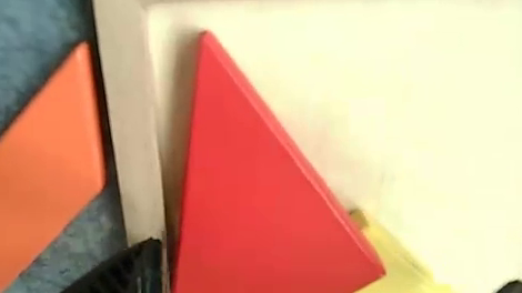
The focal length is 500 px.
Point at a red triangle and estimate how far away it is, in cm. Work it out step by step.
Location: (271, 249)
Edges: (182, 211), (357, 230)
Size in the image = √((357 - 182)² + (230 - 211)²) = 176 px
Real size ≈ 3.9 cm
Depth = focal length · real size / size in the image = 500 · 3.9 / 176 = 11.1 cm
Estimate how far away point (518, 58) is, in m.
0.110
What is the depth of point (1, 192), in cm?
11.9
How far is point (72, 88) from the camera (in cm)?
10.9
